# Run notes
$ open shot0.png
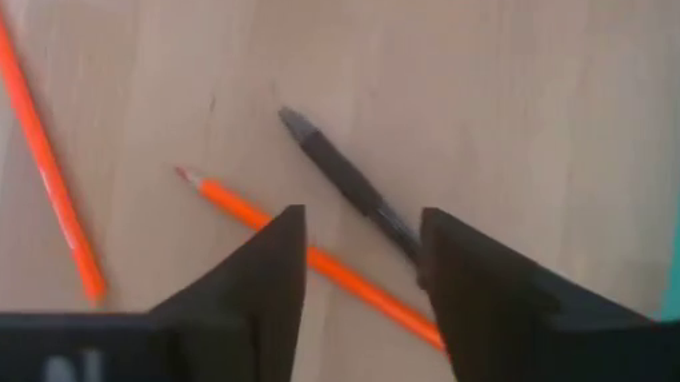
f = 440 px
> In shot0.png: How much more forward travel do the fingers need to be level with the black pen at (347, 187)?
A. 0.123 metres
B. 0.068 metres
B
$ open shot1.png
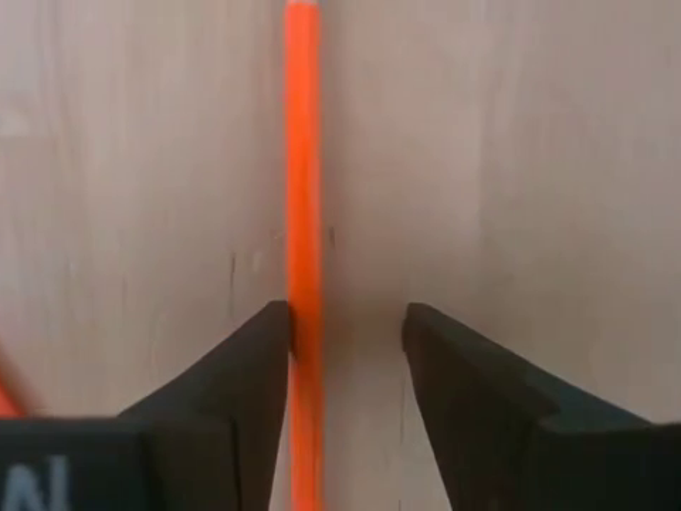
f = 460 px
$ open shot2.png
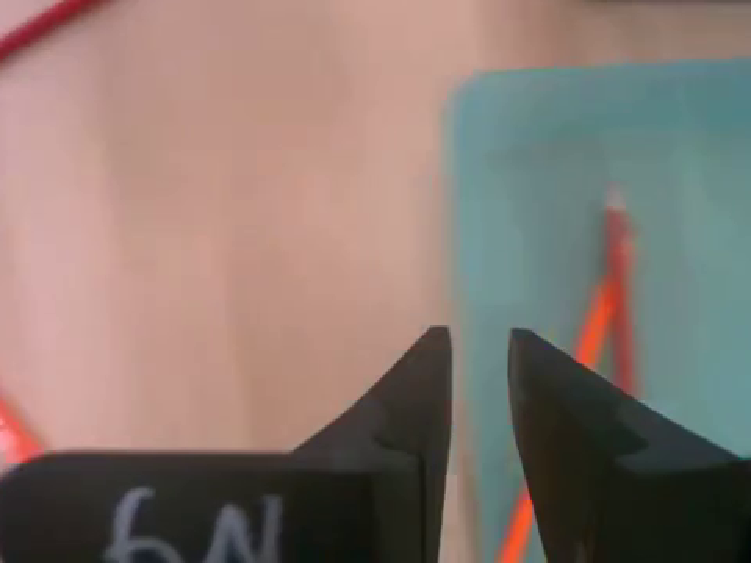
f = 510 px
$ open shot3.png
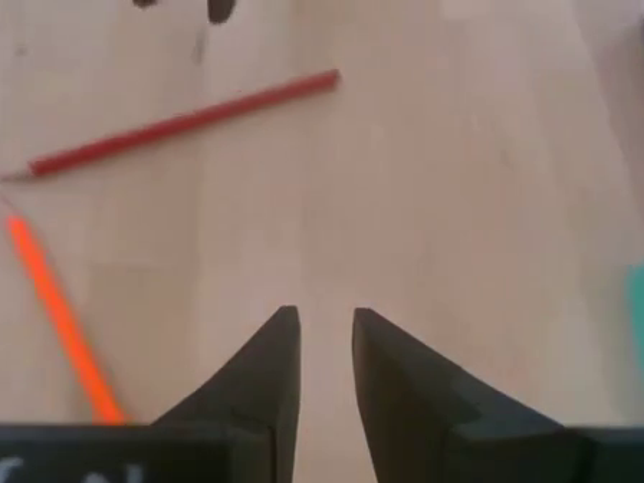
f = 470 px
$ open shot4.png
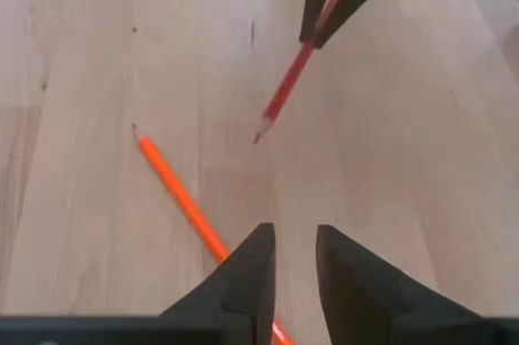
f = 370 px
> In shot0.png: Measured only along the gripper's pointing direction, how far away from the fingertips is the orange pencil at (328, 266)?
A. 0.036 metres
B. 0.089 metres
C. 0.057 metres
C
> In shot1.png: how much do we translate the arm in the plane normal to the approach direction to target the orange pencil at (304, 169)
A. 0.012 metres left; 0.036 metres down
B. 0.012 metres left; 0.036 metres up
B
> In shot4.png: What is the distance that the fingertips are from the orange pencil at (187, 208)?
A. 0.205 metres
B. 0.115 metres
B
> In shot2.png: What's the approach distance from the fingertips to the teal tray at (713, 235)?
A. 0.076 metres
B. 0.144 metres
B
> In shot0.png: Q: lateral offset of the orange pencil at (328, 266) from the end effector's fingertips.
0.007 metres left.
